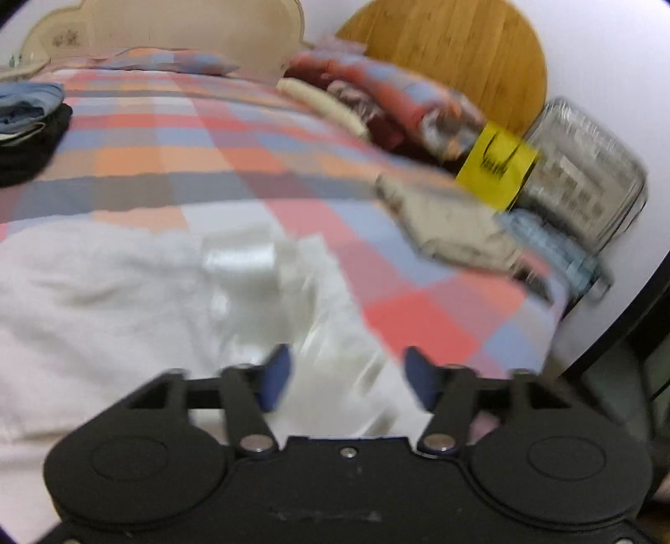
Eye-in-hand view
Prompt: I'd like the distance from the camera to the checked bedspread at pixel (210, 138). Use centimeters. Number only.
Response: 51.0

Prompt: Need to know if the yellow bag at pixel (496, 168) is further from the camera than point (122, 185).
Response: yes

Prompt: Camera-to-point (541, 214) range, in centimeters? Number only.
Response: 99.0

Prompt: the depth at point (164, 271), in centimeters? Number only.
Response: 21.7

